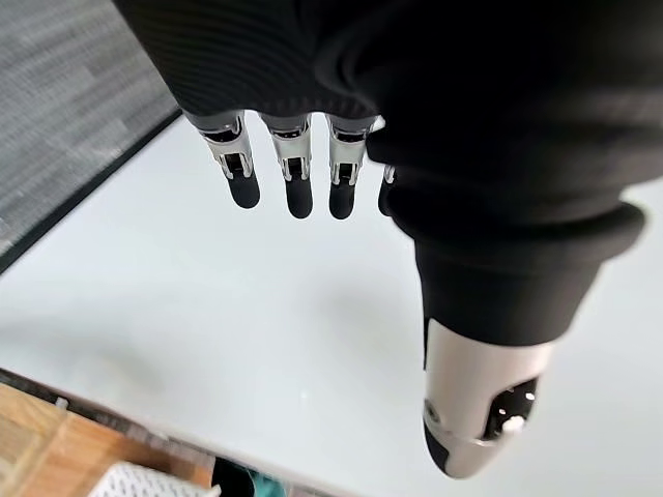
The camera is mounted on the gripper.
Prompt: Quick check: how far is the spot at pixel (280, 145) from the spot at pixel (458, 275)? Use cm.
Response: 11.2cm

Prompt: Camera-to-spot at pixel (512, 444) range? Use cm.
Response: 20.0cm

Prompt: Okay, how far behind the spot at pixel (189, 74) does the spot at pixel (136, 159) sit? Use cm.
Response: 58.3cm

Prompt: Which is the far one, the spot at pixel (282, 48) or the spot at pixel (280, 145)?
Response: the spot at pixel (280, 145)

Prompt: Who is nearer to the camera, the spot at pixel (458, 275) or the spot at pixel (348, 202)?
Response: the spot at pixel (458, 275)

